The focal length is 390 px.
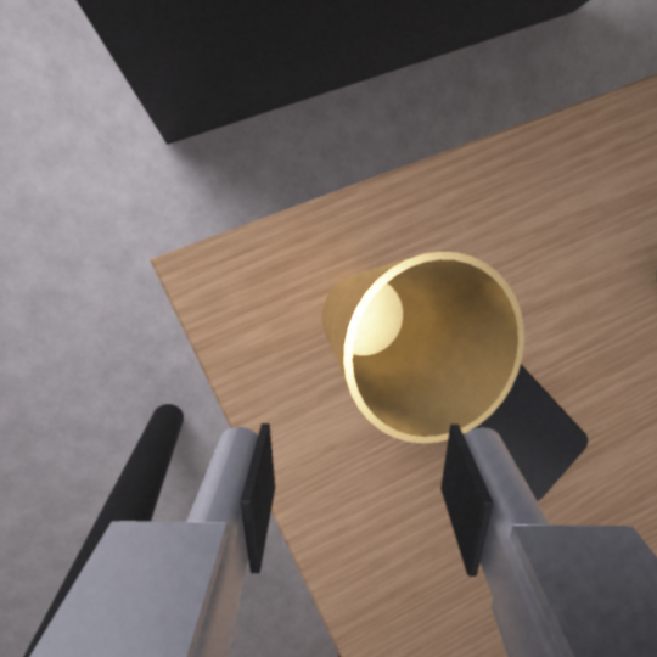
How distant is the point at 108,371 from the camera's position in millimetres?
1106

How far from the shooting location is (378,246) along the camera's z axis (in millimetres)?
250

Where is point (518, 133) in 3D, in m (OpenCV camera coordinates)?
(0.125, -0.128, 0.258)

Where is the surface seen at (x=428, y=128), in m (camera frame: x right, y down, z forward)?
(0.304, -0.605, 1.188)

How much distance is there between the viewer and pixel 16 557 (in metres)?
1.14

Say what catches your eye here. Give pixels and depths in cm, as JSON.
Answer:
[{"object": "cup", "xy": [426, 343], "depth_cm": 23.0}, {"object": "phone", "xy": [537, 433], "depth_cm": 29.5}]

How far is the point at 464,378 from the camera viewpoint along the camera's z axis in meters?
0.19

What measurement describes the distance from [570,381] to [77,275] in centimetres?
115.0

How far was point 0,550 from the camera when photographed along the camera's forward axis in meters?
1.13

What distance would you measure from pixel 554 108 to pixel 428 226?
53.99 inches

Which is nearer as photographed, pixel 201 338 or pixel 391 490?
pixel 201 338

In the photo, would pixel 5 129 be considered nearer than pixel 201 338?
No

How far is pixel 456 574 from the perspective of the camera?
0.31m

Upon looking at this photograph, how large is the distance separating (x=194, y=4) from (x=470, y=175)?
0.52m

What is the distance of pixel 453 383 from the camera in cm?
19.6

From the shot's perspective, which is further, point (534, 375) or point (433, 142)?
point (433, 142)

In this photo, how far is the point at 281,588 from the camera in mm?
1359

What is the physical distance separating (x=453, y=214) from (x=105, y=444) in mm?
1221
